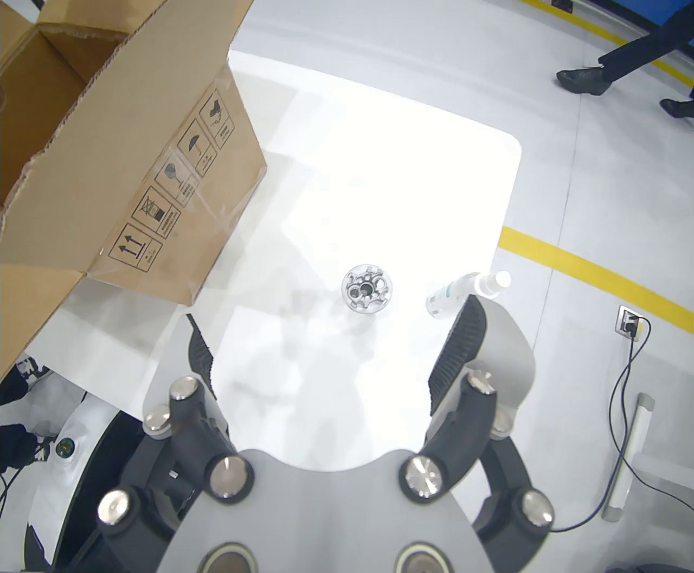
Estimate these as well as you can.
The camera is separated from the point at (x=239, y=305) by 35.8 centimeters.
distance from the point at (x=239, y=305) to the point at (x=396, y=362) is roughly 22.2 centimeters
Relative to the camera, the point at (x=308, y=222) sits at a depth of 37.7 centimeters.
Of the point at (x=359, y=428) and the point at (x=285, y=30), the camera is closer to the point at (x=359, y=428).
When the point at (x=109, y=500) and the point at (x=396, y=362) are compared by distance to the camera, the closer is the point at (x=109, y=500).
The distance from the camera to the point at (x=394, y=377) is 33.7 centimeters.
